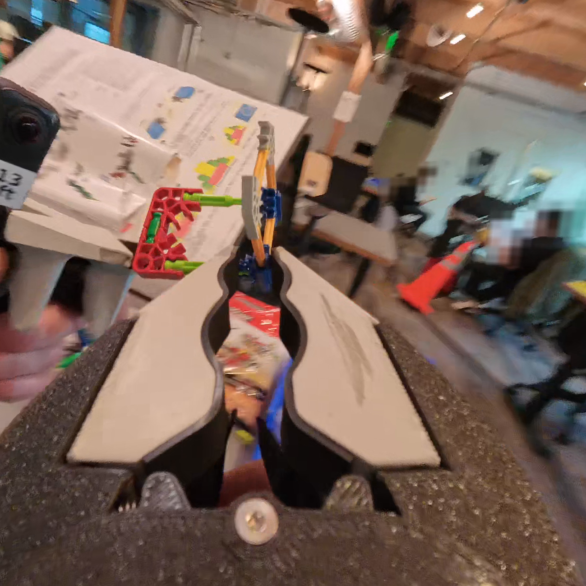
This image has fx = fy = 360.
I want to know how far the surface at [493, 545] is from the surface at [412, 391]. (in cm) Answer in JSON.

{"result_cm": 2.8}

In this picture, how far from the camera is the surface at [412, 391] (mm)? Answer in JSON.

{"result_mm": 79}

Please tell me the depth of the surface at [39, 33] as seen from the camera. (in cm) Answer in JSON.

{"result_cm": 401.7}

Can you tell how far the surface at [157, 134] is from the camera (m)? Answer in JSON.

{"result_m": 0.474}

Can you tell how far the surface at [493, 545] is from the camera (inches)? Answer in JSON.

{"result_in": 2.2}

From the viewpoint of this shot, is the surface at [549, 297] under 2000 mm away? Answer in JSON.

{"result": false}

